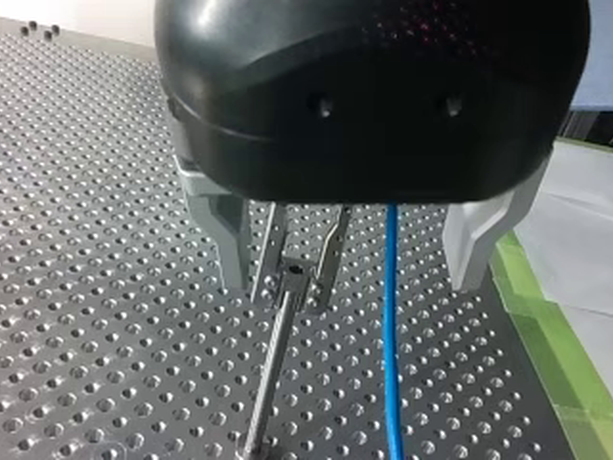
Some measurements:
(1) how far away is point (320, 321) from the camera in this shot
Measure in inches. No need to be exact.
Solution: 16 in
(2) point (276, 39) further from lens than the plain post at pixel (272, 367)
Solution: No
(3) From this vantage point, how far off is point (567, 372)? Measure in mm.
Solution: 411 mm
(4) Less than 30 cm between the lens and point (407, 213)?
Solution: No
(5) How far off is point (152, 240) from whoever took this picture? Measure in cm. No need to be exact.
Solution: 44 cm
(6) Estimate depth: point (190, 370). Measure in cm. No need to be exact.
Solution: 34 cm
